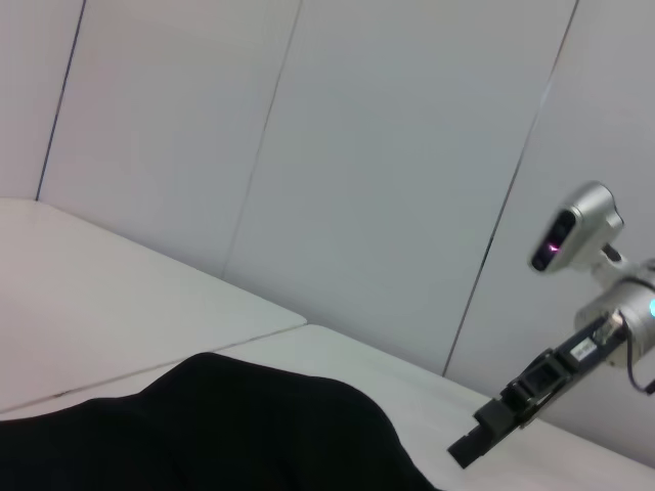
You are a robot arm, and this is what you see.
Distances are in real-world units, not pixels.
1. Compute the norm of the vector from the spot at (529, 68) to the spot at (289, 164). Reply in plain English.
It comes to 14.1 in.
2. Estimate the distance from the camera to the spot at (289, 164). Reply in plain English.
37.1 in.
3. Which lies at a shorter distance from the camera: the spot at (181, 164) or the spot at (529, 68)? Reply in plain English.
The nearer one is the spot at (529, 68).
